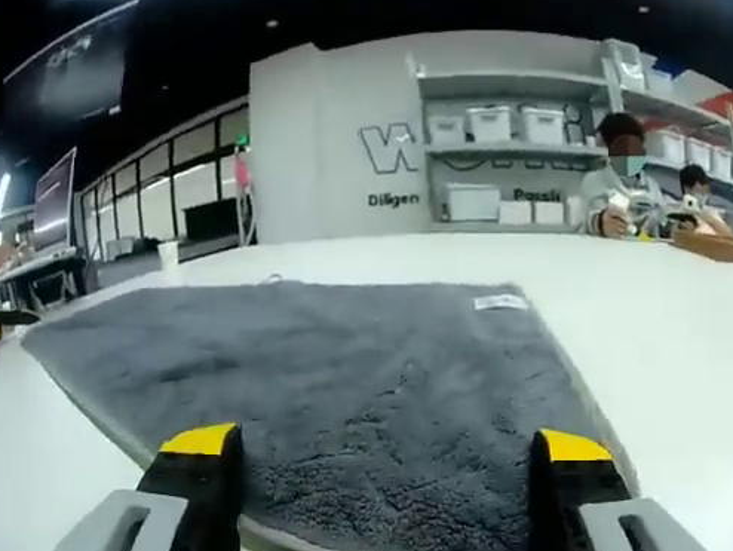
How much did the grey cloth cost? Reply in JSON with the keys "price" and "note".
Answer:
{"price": null, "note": "The photo can't show what the cloth cost."}
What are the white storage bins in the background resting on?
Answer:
The white storage bins are resting on the shelves against the wall.
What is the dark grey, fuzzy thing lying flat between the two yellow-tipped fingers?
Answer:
It is a piece of soft, fluffy cloth, like a towel.
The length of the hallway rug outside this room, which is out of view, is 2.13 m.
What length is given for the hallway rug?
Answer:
The hallway rug is given as 2.13 m long.
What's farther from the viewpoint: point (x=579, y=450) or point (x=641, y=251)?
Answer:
Point (x=641, y=251) lies farther out.
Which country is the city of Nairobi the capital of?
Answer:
Nairobi is the capital of Kenya.
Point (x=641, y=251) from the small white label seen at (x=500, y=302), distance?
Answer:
I get 61.4 cm.
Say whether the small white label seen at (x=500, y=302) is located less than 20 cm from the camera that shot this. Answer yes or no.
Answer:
No
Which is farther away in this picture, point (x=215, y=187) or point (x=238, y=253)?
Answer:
I think point (x=215, y=187).
